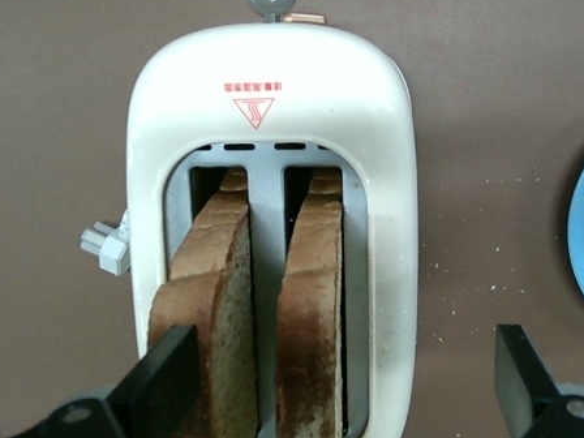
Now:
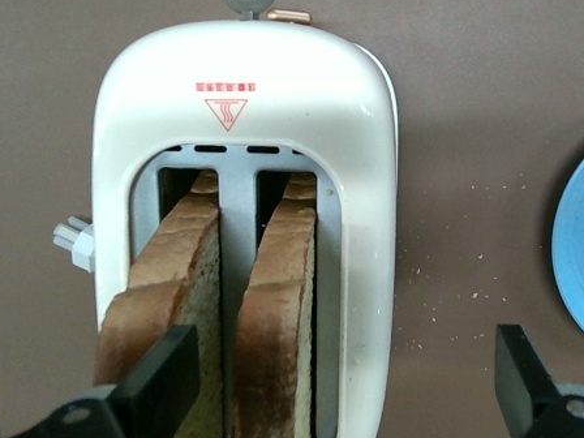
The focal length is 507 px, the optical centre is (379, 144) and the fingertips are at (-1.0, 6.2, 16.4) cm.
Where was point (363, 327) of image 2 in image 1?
[391, 315]
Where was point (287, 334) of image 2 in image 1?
[325, 317]
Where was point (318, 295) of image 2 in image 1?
[346, 285]
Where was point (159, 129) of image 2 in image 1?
[190, 130]
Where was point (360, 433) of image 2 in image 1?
[390, 420]
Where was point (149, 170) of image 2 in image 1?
[181, 169]
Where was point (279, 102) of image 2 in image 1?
[304, 100]
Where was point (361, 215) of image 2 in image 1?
[386, 206]
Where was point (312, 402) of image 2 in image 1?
[343, 389]
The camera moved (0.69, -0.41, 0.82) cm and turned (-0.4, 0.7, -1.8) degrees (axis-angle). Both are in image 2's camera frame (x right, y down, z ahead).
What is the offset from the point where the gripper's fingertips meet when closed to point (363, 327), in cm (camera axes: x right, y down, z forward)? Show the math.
In image 1: (391, 315)
Lens distortion: small
With the camera's turn undone = (391, 315) rotated by (0.4, -0.7, 1.8) degrees = (379, 311)
Disparity in x = 379 - 363 = 16 px
Pixels from centre = 379 - 379 = 0 px
Depth = (focal length * move right - pixels from centre * move ahead) / disparity = (507 * 0.69 - 0 * 0.82) / 16 = (349.83 - 0) / 16 = 349.83 / 16 = 21.9 cm
Right of the camera = (x - centre x) * depth / focal length = (363 - 379) * 21.9 / 507 = -0.7 cm
Down from the camera = (y - centre y) * depth / focal length = (327 - 144) * 21.9 / 507 = 7.9 cm
Offset = (right, down, depth) - fingertips = (-0.7, 7.9, 21.9) - (-1.0, 6.2, 16.4) = (0.3, 1.7, 5.5) cm
Would closing now pinch that exact spot? no
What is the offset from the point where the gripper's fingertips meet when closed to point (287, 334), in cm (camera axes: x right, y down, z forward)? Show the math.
In image 1: (325, 317)
Lens distortion: small
With the camera's turn undone = (325, 317) rotated by (0.4, -0.7, 1.8) degrees = (314, 311)
Disparity in x = 314 - 287 = 27 px
Pixels from centre = 314 - 379 = -65 px
Depth = (focal length * move right - pixels from centre * move ahead) / disparity = (507 * 0.69 - (-65) * 0.82) / 27 = (349.83 - (-53.3)) / 27 = 403.13 / 27 = 14.9 cm
Right of the camera = (x - centre x) * depth / focal length = (287 - 379) * 14.9 / 507 = -2.7 cm
Down from the camera = (y - centre y) * depth / focal length = (334 - 144) * 14.9 / 507 = 5.6 cm
Offset = (right, down, depth) - fingertips = (-2.7, 5.6, 14.9) - (-1.0, 6.2, 16.4) = (-1.7, -0.6, -1.5) cm
Would closing now pinch that exact spot? yes
